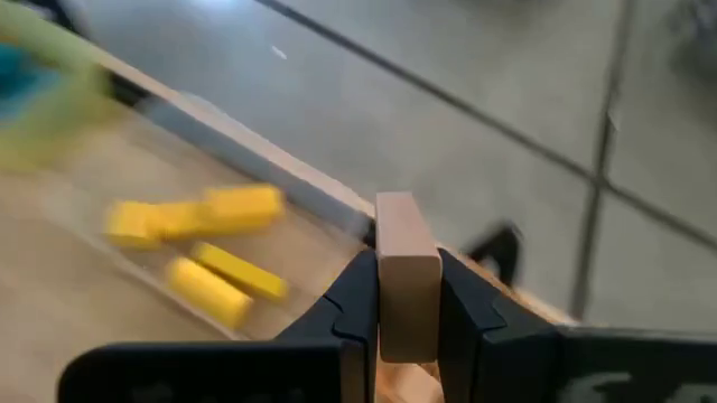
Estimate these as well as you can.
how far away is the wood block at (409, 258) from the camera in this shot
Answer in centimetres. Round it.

roughly 9 centimetres

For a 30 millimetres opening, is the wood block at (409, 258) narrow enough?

yes

